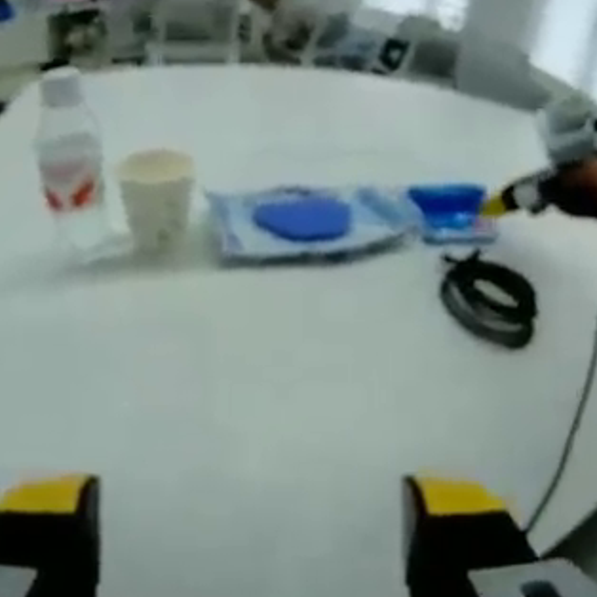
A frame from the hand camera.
the paper cup breadth:
6 cm
sensor-to-paper cup distance:
32 cm
